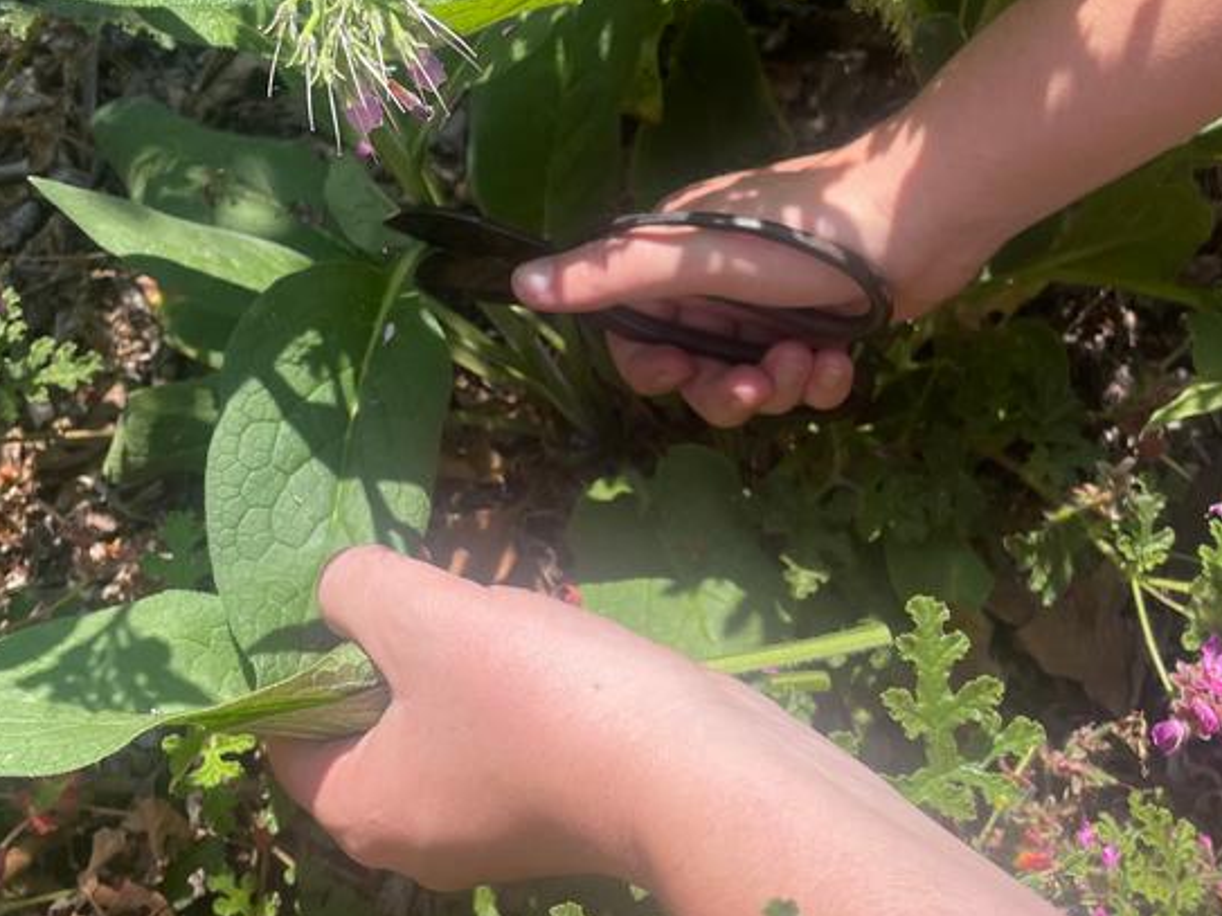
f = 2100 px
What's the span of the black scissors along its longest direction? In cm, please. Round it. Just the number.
17
